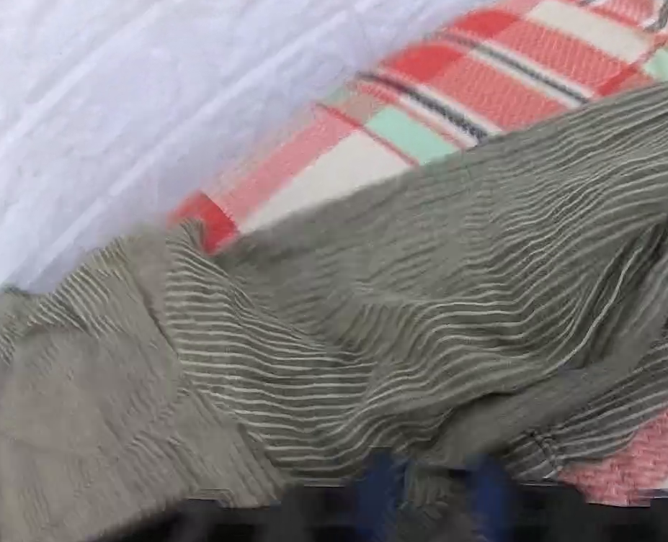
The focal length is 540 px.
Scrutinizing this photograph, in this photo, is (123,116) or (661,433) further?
(123,116)

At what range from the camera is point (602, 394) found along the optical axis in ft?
0.480

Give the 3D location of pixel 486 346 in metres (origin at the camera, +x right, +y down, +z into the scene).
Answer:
(0.048, 0.024, 0.164)

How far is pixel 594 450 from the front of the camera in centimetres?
14.3

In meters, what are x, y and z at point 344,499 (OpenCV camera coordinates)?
(0.001, 0.042, 0.093)

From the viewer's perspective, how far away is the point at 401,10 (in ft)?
1.168

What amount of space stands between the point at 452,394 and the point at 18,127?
273 mm

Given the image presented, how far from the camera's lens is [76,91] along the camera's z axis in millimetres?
273

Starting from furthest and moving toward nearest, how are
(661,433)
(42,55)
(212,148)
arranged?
(212,148) → (42,55) → (661,433)

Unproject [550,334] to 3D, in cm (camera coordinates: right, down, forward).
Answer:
(6.8, 2.0, 16.0)

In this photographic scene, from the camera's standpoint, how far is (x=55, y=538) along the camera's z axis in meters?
0.197

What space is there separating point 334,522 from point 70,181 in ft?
0.941

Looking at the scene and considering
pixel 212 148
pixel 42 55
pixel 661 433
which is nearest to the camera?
pixel 661 433

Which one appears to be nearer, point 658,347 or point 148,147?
point 658,347

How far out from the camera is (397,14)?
0.357 meters

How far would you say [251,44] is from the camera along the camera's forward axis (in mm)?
319

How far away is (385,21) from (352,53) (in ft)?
0.113

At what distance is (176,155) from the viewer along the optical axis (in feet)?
1.086

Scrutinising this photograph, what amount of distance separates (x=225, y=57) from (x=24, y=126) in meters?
0.130

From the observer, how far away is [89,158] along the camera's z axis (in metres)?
0.298

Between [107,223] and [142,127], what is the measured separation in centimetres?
6.7
